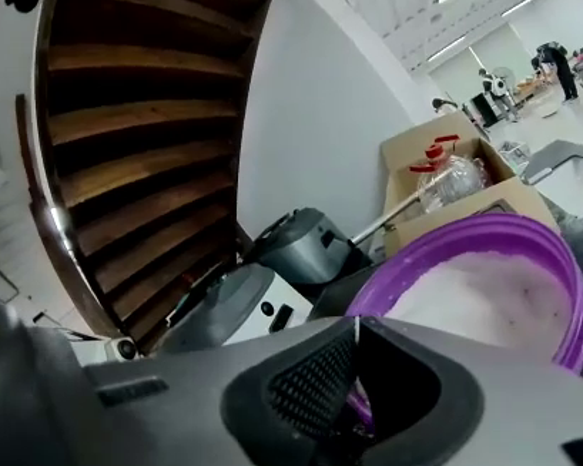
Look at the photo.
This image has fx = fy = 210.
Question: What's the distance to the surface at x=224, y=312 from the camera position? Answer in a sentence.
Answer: The distance from the camera to the surface at x=224, y=312 is 25.2 inches.

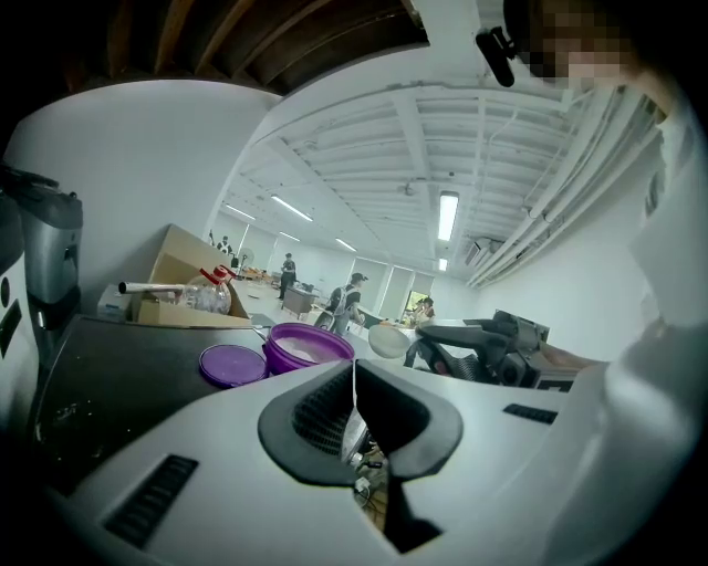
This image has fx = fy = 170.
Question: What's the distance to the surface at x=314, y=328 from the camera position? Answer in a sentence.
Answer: The distance from the camera to the surface at x=314, y=328 is 14.7 inches.

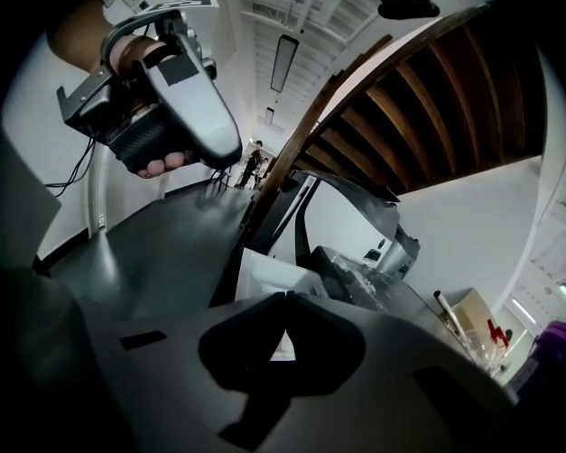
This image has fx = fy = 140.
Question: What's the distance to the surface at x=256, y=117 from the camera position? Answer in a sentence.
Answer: The distance from the camera to the surface at x=256, y=117 is 141.1 inches.

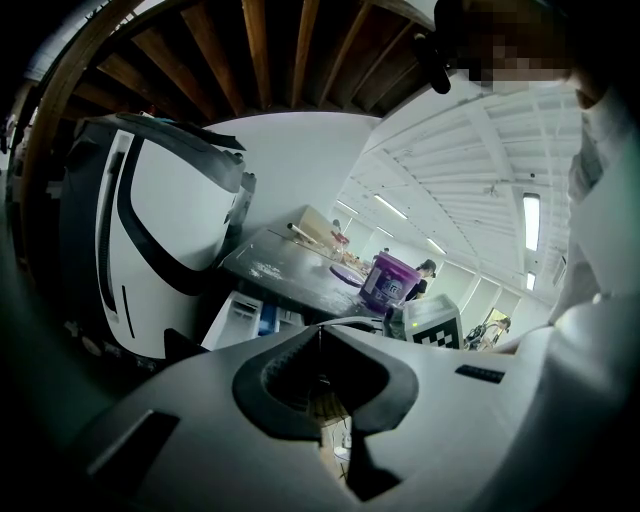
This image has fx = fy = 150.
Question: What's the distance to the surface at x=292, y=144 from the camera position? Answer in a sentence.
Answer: The distance from the camera to the surface at x=292, y=144 is 53.1 inches.

